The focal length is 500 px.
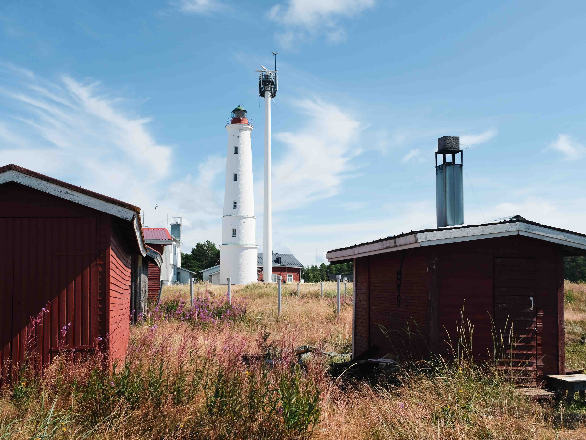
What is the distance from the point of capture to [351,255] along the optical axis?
33.0ft

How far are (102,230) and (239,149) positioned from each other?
3349 cm

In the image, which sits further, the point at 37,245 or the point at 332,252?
the point at 332,252

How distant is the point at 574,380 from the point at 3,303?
780 cm

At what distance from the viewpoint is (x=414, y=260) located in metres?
8.06

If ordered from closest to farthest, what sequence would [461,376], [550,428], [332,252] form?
[550,428]
[461,376]
[332,252]

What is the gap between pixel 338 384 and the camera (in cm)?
677

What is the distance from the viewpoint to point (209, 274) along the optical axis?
5579 cm

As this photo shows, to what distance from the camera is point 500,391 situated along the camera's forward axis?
6.30 metres

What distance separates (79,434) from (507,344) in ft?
19.6

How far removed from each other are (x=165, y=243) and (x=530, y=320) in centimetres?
1452

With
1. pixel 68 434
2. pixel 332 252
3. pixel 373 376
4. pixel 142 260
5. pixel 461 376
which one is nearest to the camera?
pixel 68 434

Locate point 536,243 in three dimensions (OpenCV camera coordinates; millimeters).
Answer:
(3719, 360, 7745)

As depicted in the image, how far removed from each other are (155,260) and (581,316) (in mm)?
13137

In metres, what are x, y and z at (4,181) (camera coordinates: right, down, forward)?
(-3.76, -0.50, 6.49)

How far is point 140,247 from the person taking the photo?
8918 mm

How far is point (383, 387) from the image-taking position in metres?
7.09

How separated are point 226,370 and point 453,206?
19.5ft

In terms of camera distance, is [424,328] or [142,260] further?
[142,260]

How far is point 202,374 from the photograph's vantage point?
556 centimetres

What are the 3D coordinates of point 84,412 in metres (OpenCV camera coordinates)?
(-2.20, 2.03, 5.27)

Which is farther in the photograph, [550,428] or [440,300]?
[440,300]

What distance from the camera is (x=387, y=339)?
361 inches
